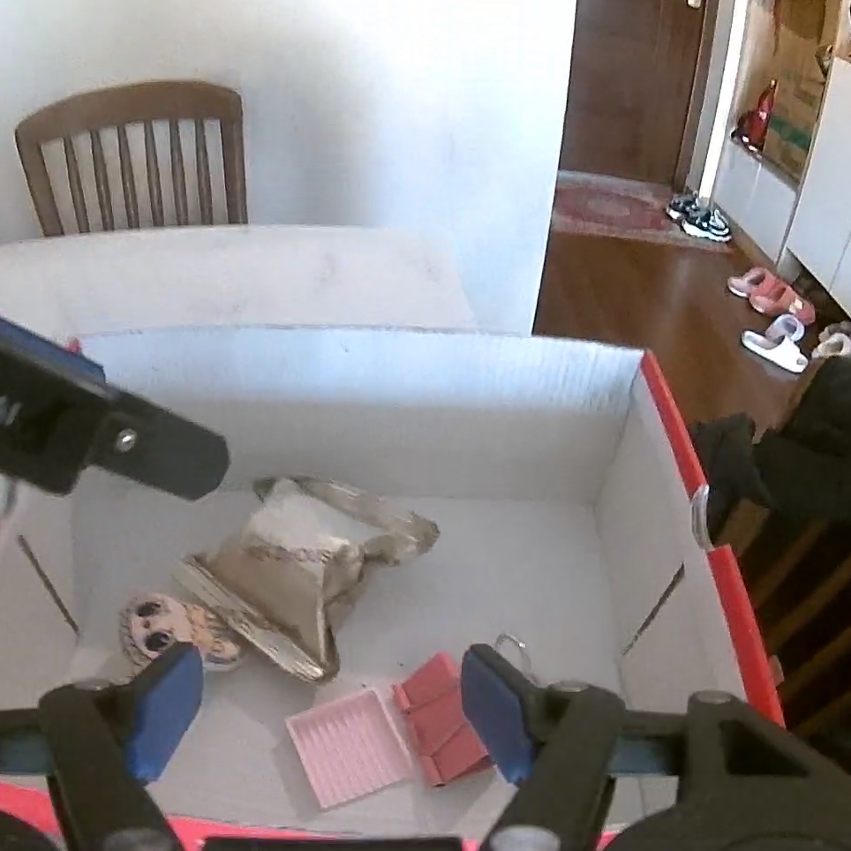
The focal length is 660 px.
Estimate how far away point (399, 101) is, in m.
1.051
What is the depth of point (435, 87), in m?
1.025
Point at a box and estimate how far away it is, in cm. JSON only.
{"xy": [666, 402], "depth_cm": 25.5}
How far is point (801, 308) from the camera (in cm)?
177.8
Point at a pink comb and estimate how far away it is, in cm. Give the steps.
Position in the image: (349, 743)
Endpoints: (301, 764), (407, 727)
Size in the image = √((407 - 301)² + (764 - 727)²) = 112 px
True size ≈ 4.8 cm
Distance = focal length × true size / size in the image = 660 × 4.8 / 112 = 28.3 cm
